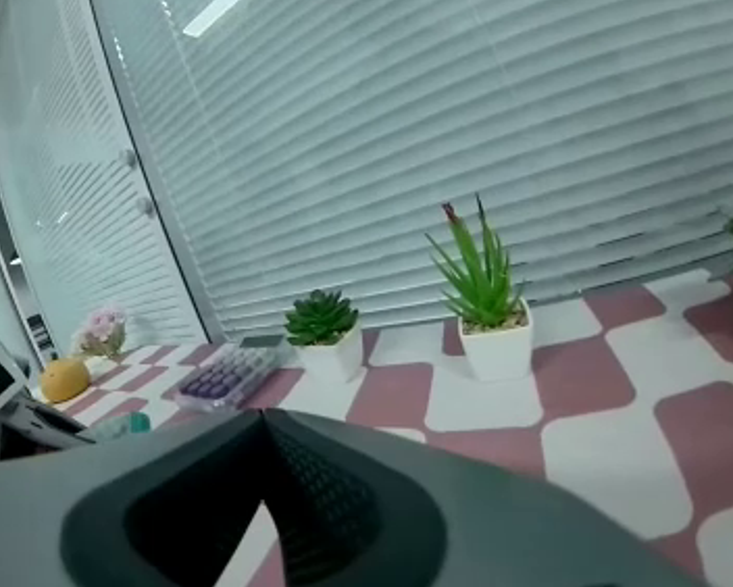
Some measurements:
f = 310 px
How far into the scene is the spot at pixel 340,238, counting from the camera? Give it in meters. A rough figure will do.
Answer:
Looks like 0.40 m.
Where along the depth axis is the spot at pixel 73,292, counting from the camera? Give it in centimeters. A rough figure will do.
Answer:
Maybe 68 cm.
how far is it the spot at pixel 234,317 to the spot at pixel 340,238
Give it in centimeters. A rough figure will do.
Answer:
Estimated: 25 cm.
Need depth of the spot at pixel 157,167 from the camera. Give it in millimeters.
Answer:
I'd say 428 mm.
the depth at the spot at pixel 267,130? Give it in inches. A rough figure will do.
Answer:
Close to 14 in.
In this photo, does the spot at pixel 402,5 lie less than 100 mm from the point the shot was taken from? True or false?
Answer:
False
